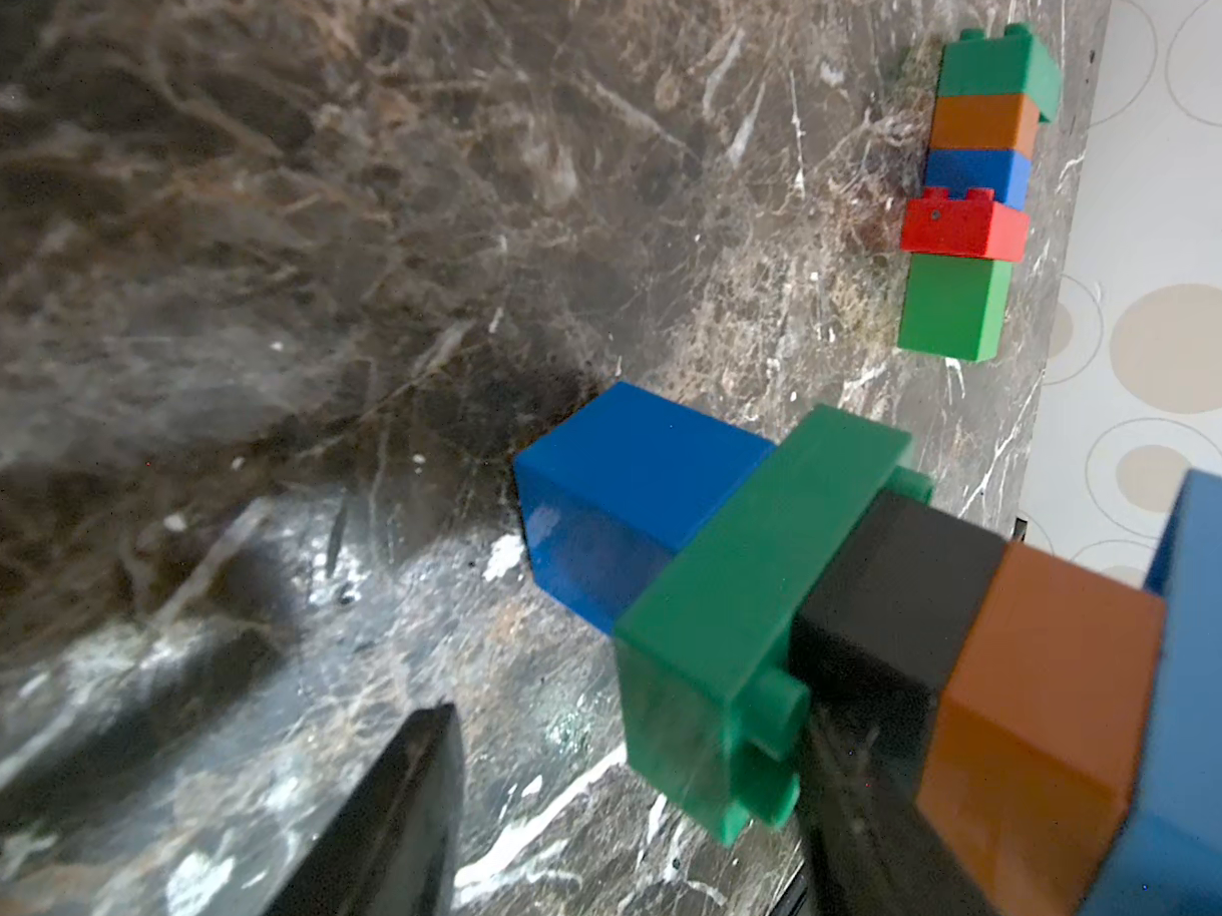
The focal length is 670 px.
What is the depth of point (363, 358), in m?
0.103
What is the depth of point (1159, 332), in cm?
59.8
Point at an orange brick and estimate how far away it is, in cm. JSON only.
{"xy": [1049, 690], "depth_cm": 8.1}
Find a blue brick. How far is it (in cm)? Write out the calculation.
Location: (628, 476)
Edge pixels: (535, 576), (685, 407)
Size in the image = √((685 − 535)² + (576 − 407)²) = 226 px
True size ≈ 4.4 cm
Depth = focal length × true size ÷ size in the image = 670 × 4.4 ÷ 226 = 13.0 cm
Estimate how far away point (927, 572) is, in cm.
9.7
